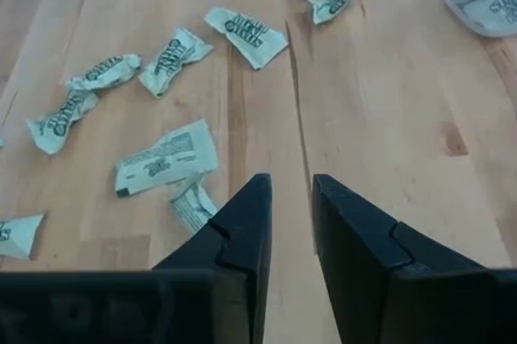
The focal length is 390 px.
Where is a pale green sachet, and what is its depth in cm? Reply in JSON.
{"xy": [47, 129], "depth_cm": 24.8}
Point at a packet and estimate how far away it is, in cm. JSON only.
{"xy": [258, 40], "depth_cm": 26.7}
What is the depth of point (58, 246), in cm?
21.4
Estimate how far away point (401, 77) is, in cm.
23.8
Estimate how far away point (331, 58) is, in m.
0.255
